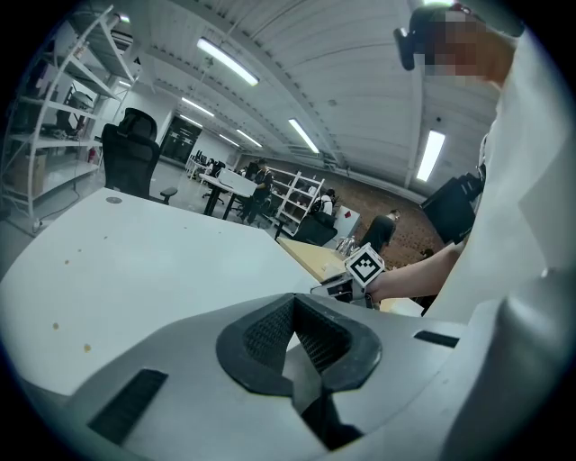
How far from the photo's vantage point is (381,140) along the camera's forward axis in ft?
6.751

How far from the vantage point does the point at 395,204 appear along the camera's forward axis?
2991 mm

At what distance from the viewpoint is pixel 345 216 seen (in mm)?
3133

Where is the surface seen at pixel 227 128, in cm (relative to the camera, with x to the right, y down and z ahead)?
(-259.3, -405.4, 450.6)

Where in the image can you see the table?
(135,260)

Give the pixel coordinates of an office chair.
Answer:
(126, 158)

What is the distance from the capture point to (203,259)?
1.022 ft

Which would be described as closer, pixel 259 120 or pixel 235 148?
pixel 259 120

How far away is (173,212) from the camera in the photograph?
0.417 meters

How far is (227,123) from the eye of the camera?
161.85 inches

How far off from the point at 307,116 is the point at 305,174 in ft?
8.360

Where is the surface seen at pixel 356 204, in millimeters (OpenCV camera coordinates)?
(1840, -649, 3573)

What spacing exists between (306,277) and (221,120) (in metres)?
6.020

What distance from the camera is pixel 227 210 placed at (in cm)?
248.8

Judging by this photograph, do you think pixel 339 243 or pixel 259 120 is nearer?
pixel 339 243

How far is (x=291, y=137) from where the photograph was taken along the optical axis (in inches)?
153.46

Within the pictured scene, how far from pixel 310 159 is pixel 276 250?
4490mm

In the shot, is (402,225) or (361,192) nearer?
(402,225)

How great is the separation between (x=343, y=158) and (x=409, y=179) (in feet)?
6.203
